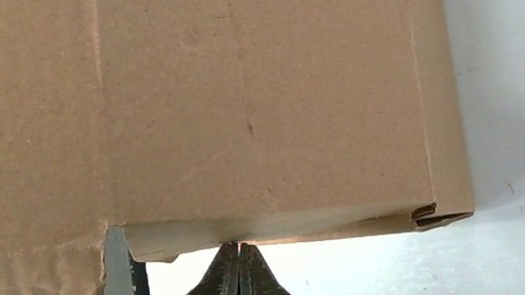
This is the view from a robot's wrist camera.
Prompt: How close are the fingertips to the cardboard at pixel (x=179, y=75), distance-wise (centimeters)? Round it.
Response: 6cm

